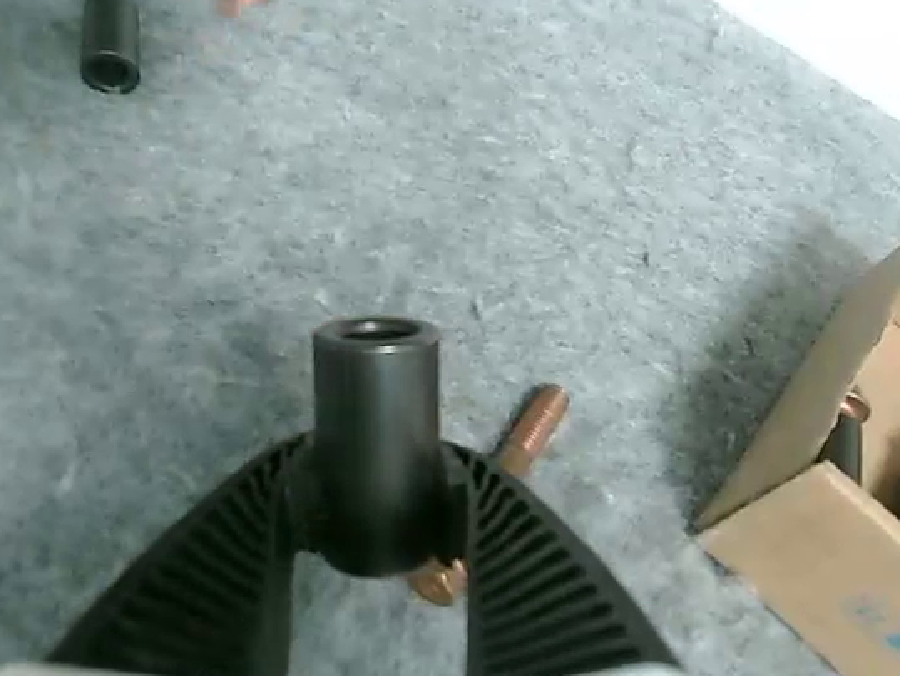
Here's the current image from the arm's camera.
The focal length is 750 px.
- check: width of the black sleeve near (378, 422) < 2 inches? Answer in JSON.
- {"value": true}
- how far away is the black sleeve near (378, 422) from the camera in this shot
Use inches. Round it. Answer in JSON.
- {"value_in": 4}
